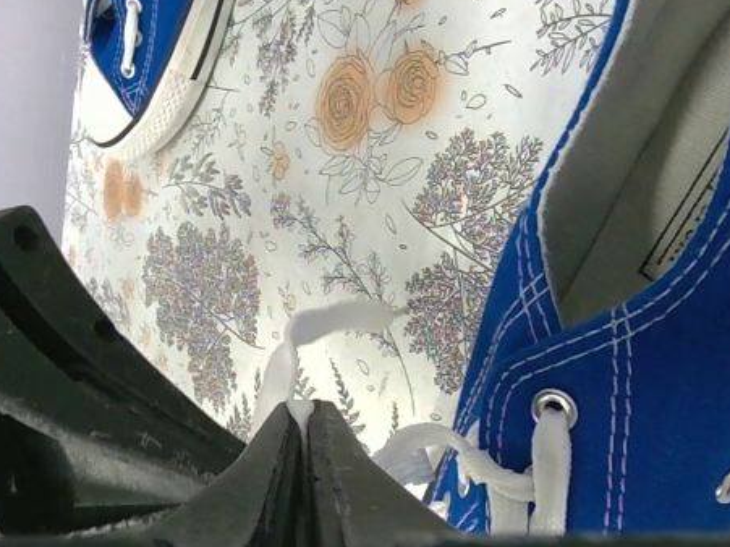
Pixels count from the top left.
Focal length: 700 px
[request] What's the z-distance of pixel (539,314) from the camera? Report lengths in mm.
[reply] about 149 millimeters
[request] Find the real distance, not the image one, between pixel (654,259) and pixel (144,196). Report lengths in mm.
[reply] about 365 millimeters
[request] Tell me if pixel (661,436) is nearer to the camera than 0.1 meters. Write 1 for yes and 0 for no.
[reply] 0
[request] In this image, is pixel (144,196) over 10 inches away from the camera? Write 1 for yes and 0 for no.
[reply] 1
